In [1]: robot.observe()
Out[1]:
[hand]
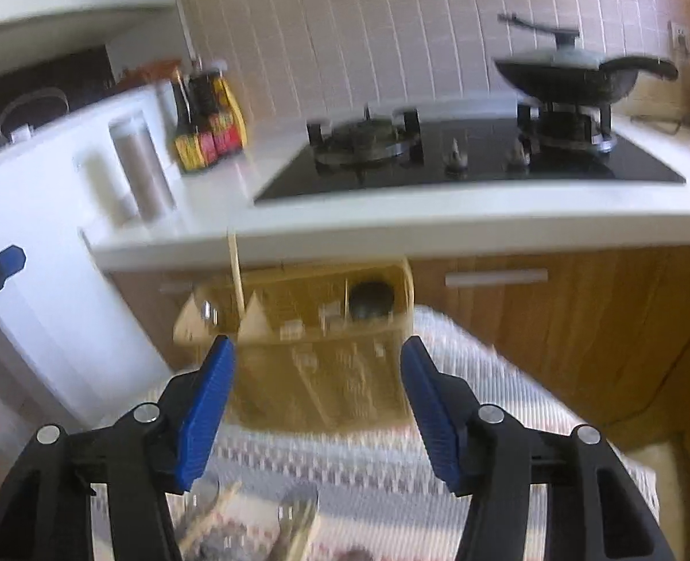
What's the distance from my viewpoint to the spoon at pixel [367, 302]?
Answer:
0.279 meters.
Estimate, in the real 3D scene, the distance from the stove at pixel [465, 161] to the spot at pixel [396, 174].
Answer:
0.108 meters.
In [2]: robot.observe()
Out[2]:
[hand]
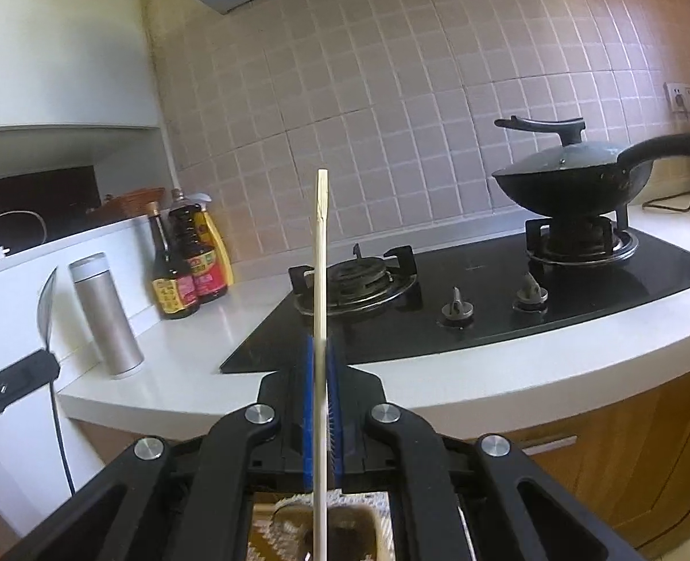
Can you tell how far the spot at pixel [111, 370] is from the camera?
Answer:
0.473 meters.
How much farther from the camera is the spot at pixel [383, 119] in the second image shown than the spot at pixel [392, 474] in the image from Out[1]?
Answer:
0.492 meters.
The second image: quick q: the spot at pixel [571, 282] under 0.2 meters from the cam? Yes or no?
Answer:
No.
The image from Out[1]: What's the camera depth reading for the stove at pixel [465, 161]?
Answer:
0.477 meters.
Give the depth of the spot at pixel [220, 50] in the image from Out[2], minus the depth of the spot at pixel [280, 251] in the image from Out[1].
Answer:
0.303 meters.
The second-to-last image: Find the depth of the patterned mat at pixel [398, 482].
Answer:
0.266 meters.
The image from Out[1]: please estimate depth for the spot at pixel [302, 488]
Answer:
0.277 meters.
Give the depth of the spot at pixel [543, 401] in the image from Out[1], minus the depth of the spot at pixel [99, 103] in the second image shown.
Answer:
-0.326 meters.
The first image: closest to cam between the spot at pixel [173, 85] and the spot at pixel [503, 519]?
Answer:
The spot at pixel [503, 519].
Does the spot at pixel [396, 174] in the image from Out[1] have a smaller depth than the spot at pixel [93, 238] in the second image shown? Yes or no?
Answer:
Yes.
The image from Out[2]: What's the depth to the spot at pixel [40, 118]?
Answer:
0.450 meters.
